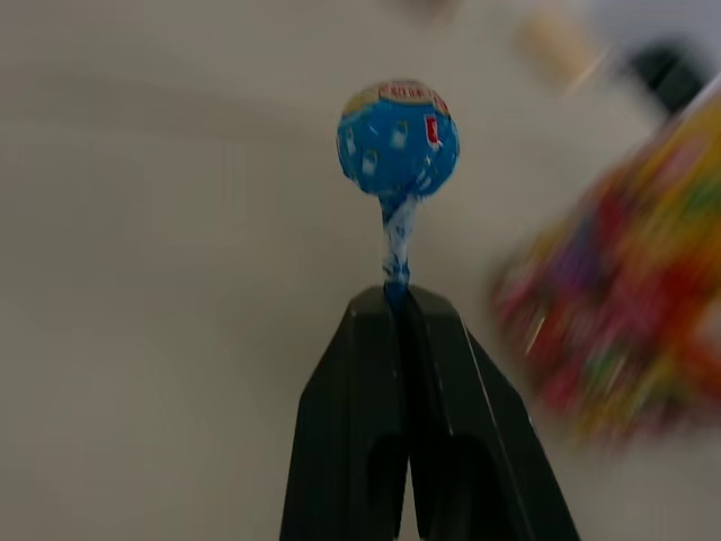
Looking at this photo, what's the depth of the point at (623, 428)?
0.173 metres.

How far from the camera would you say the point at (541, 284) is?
0.182 metres.

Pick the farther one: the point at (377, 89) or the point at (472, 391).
The point at (377, 89).

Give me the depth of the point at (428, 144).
0.091 metres.

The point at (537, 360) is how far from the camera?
0.189 metres.

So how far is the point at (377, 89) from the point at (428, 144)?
0.019 metres.

